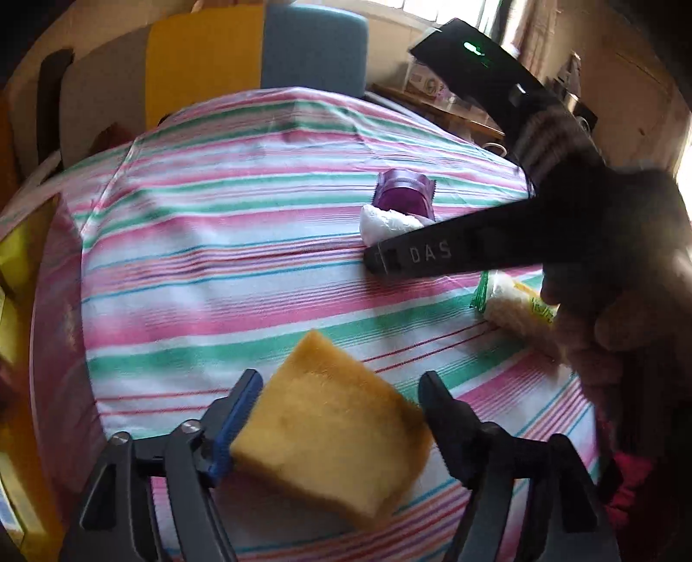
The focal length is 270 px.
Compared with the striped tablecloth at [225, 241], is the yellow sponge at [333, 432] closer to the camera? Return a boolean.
true
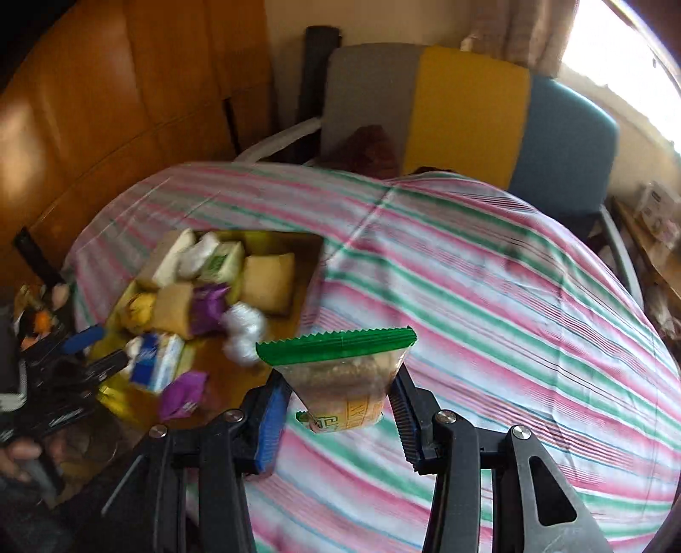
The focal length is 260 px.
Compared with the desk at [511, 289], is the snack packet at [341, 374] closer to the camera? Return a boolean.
true
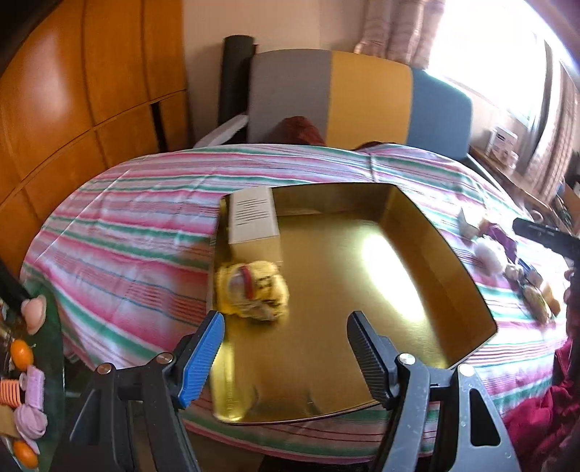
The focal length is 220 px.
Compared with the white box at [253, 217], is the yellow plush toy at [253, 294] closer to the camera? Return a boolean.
true
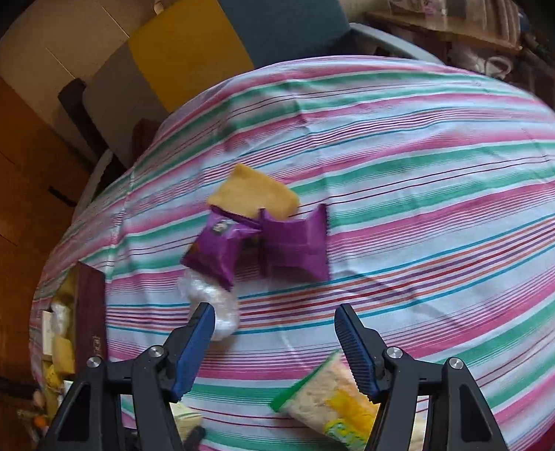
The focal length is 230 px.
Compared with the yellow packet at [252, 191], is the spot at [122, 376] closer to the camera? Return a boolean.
true
